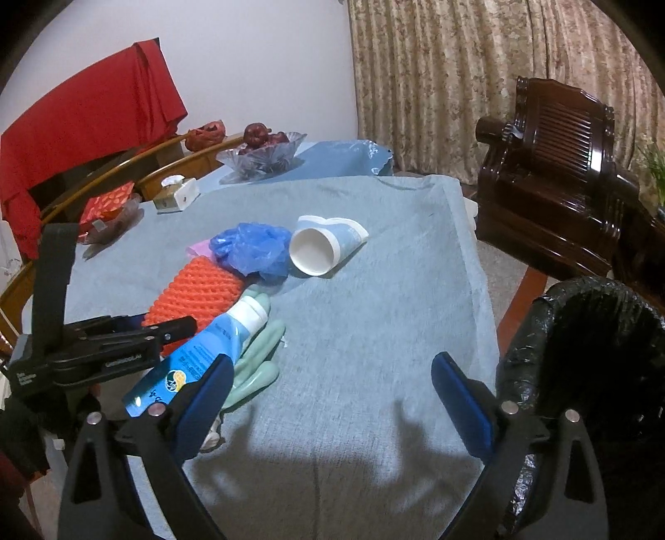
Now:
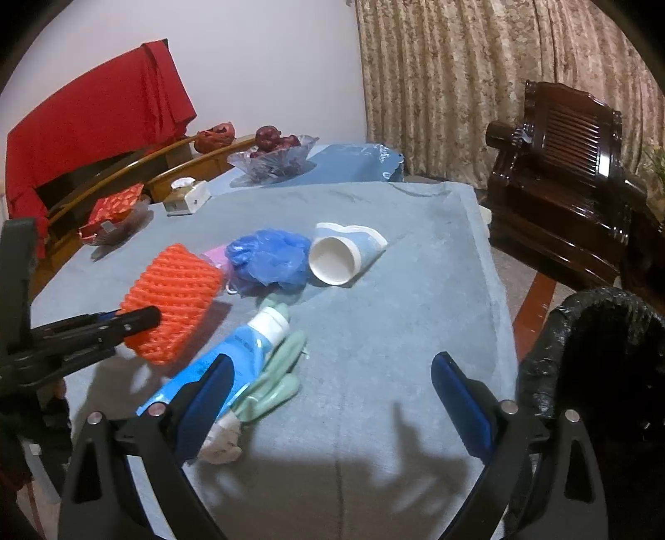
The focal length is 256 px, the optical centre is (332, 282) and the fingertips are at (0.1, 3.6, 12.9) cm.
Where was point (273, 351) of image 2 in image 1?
[251, 339]
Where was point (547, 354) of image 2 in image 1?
[529, 341]
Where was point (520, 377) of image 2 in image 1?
[501, 365]
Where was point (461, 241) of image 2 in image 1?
[443, 232]
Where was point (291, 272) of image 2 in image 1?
[270, 262]
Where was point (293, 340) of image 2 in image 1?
[271, 329]
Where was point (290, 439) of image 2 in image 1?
[268, 426]
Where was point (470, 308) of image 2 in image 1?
[450, 298]
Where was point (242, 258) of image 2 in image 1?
[225, 250]
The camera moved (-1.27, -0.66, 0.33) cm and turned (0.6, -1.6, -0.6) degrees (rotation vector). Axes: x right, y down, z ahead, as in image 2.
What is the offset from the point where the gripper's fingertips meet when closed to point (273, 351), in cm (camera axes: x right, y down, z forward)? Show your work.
Same point in image 1: (251, 339)
Lens distortion: too large to triangulate
Depth ≈ 18.1 cm
Right of the camera ≈ -4.4 cm
Down from the camera ≈ 5.1 cm
From the fingertips = (right, down, depth) − fingertips = (-4.4, 5.1, 18.1) − (0.1, 3.6, 12.9) = (-4.5, 1.5, 5.2) cm
Would the fingertips close on that exact spot? no
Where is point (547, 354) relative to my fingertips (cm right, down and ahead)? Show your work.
Same point in image 1: (529, 341)
Lens distortion: too large to triangulate
Depth ≈ 13.2 cm
Right of the camera ≈ 15.7 cm
Down from the camera ≈ 5.2 cm
From the fingertips = (right, down, depth) − fingertips = (15.7, 5.2, 13.2) − (0.1, 3.6, 12.9) = (15.6, 1.6, 0.3) cm
Would the fingertips close on that exact spot? no
